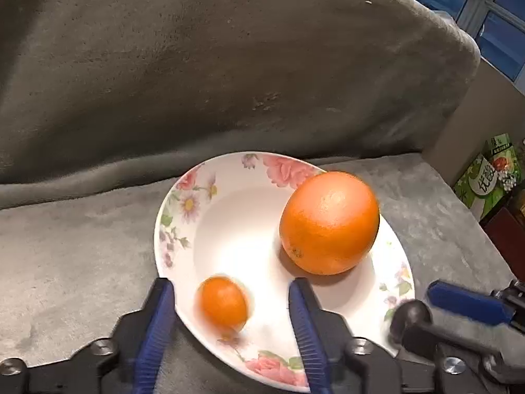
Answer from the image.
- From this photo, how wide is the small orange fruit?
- Roughly 23 millimeters.
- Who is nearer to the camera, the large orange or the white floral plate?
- The large orange.
